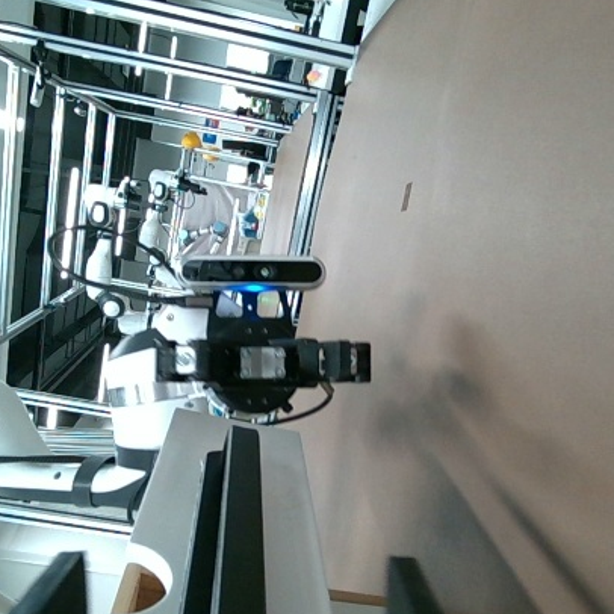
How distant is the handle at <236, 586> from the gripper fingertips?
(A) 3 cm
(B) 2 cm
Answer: A
